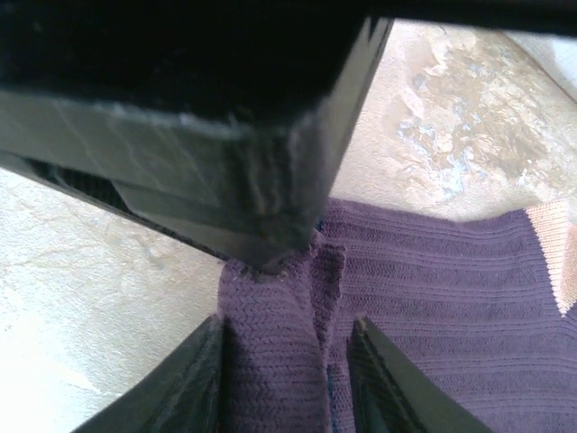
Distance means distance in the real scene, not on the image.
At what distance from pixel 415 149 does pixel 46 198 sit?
5.88 inches

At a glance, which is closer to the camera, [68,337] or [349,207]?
[68,337]

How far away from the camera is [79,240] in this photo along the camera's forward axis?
0.378 feet

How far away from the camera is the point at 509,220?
163 mm

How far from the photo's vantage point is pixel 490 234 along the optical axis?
6.19 inches

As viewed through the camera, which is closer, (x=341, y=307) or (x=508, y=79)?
(x=341, y=307)

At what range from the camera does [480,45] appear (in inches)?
7.89

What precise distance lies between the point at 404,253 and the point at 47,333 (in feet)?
0.409

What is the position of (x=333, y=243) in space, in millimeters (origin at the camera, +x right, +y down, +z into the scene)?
(17, 11, 132)

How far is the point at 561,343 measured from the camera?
5.78 inches

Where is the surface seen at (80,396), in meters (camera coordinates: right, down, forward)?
(-0.060, 0.053, 0.103)

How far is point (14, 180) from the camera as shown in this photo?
0.115 metres

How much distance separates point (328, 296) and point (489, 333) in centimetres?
7.3

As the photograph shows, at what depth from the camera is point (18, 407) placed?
9.8cm

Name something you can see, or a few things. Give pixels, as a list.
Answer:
- purple roll (270, 360)

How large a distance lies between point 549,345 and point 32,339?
0.189 metres

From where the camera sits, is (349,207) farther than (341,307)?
Yes

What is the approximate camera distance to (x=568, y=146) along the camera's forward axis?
195 mm
